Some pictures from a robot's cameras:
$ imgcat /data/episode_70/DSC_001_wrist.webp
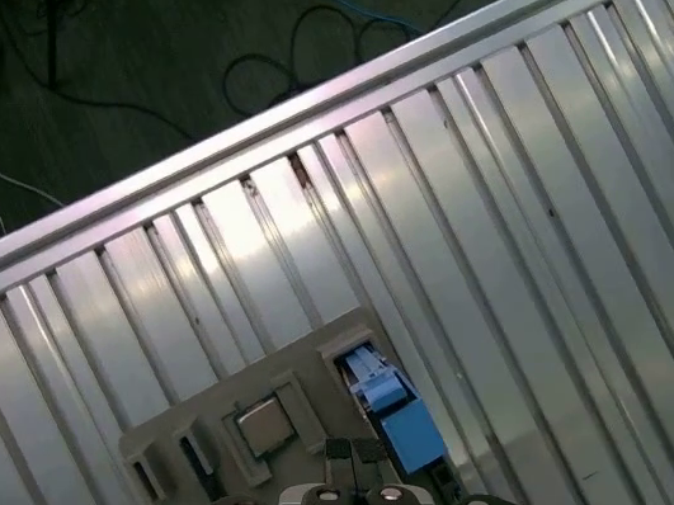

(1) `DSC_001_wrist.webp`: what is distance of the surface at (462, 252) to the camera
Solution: 39.2 cm
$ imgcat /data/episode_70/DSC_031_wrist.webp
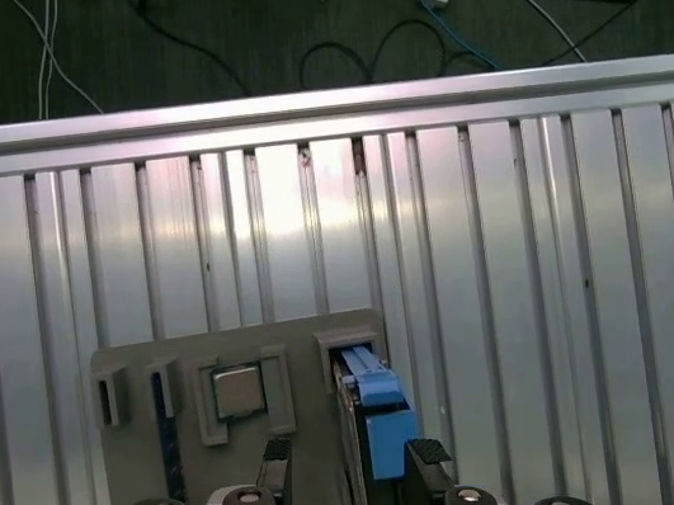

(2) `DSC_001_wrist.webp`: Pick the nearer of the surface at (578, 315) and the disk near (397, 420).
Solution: The disk near (397, 420)
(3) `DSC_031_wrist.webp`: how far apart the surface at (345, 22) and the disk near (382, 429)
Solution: 120.3 cm
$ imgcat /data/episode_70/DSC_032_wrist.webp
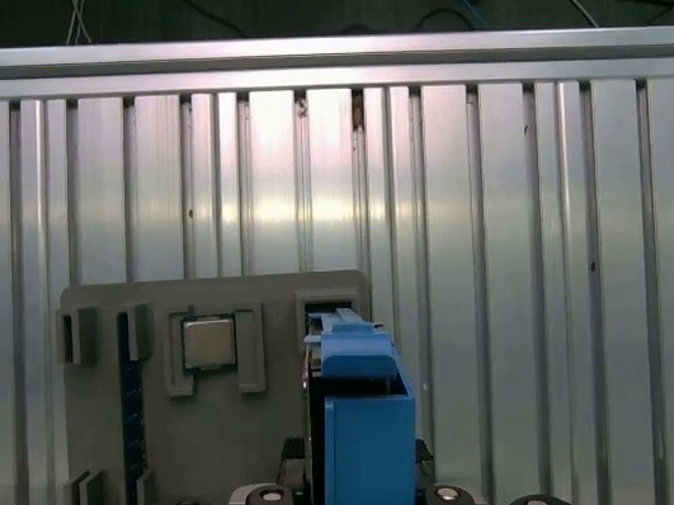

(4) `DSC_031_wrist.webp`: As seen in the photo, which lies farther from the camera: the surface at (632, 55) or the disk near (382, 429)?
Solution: The surface at (632, 55)
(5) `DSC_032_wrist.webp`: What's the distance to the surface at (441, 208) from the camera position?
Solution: 35.4 cm
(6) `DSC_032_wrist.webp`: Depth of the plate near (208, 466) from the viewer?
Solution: 32.9 cm
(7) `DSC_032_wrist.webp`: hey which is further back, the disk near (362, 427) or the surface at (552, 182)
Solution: The surface at (552, 182)
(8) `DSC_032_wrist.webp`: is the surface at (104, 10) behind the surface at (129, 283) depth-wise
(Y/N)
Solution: Y
